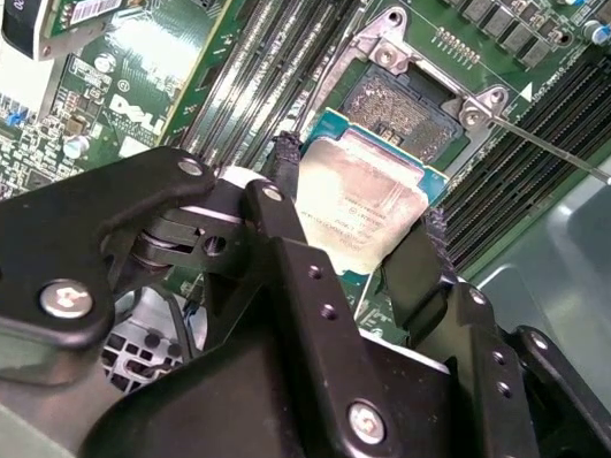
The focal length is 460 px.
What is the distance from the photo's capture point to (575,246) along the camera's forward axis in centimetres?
20.4

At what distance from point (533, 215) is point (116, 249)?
0.205m

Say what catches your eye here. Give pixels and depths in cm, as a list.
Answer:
- cpu (364, 206): 14.4 cm
- thin locking lever (548, 150): 20.2 cm

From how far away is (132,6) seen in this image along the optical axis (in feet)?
0.574

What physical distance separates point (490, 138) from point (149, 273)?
16.6 centimetres

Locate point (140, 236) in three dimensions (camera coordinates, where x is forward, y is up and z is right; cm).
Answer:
(9.9, -0.2, -3.5)

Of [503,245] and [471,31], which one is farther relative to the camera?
[503,245]

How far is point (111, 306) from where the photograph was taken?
0.065 m

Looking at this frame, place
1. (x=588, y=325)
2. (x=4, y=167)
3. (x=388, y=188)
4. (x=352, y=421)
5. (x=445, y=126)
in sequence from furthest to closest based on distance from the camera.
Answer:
(x=4, y=167) > (x=445, y=126) > (x=588, y=325) > (x=388, y=188) > (x=352, y=421)

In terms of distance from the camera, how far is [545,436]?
0.315 ft

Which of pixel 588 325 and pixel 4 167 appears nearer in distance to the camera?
pixel 588 325

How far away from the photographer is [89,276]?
6.7 centimetres

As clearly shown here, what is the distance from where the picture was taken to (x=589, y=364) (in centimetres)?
16.8

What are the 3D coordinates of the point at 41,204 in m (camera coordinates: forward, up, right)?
(0.075, 0.004, -0.043)

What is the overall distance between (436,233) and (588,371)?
0.086 m

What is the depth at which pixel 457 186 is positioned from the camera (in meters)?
0.219

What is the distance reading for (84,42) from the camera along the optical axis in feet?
0.522

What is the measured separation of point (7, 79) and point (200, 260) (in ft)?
0.514
